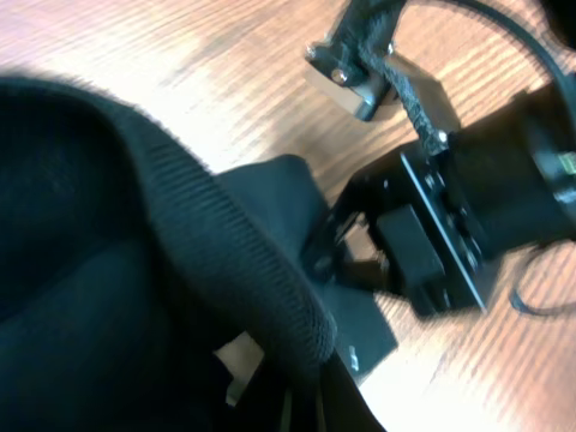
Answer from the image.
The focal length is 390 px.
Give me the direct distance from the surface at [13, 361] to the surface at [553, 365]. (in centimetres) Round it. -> 37 cm
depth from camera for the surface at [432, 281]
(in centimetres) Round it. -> 14 cm
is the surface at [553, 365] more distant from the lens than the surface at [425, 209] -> yes
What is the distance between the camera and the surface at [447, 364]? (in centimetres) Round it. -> 28 cm
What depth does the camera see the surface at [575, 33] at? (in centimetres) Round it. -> 12 cm
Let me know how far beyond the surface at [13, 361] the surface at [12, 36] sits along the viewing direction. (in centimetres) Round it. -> 7 cm
